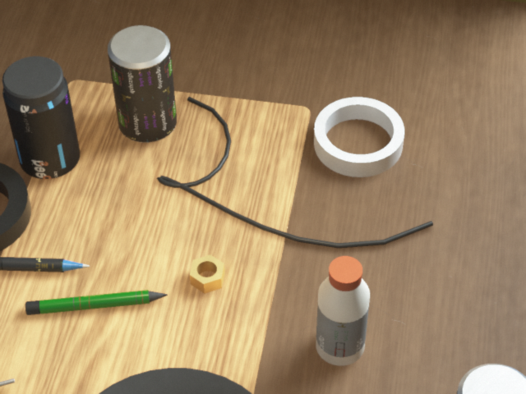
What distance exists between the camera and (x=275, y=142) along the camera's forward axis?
1.348 meters

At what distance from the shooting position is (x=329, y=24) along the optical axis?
1476 millimetres

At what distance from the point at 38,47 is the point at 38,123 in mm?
240

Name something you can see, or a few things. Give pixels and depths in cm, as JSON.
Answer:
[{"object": "nut", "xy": [205, 266], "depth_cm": 122.8}]

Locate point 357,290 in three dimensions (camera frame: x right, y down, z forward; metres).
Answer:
(0.086, 0.084, 1.091)

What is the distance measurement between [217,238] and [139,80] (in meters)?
0.185

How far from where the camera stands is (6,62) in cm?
143.7

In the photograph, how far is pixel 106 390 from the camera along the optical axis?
3.685ft

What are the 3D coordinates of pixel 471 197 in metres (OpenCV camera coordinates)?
(0.223, 0.000, 1.297)

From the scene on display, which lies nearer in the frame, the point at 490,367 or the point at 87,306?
the point at 490,367

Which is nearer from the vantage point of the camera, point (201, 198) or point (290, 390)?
point (290, 390)

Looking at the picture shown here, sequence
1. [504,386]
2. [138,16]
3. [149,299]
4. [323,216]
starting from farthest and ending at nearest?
[138,16] > [323,216] > [149,299] > [504,386]

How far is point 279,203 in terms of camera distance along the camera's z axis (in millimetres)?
1291

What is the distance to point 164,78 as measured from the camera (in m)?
1.285

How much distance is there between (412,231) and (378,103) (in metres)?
0.172

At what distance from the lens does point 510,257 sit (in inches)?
49.02

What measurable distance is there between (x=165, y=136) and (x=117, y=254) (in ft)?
0.545

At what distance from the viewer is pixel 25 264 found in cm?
122.6
